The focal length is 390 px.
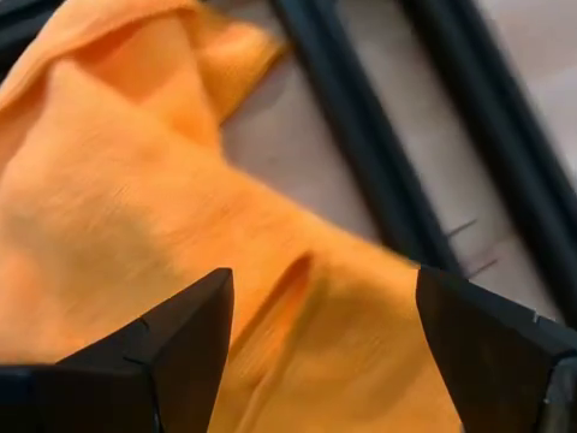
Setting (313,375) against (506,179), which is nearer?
(313,375)

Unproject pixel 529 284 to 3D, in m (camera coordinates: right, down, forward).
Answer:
(0.098, 0.028, 0.156)

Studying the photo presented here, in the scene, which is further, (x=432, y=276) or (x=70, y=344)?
(x=70, y=344)

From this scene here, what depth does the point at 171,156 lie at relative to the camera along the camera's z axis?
14.0 centimetres

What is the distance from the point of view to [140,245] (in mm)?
137

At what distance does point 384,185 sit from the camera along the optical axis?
5.89 inches

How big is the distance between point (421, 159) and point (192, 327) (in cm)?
12.4

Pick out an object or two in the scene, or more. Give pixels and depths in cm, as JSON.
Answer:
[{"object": "orange towel", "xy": [130, 206], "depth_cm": 13.6}]

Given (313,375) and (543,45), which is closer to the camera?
(313,375)

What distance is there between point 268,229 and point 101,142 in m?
0.067

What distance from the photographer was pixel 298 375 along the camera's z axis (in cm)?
13.2

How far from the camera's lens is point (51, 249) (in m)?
0.142

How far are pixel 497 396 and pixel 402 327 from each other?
0.056m

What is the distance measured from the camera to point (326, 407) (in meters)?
0.135

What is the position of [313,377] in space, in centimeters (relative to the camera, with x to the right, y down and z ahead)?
(0.8, 5.5, 13.2)

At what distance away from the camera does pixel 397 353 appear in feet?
0.426

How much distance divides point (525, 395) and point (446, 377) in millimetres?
28

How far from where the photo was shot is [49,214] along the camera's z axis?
0.139 m
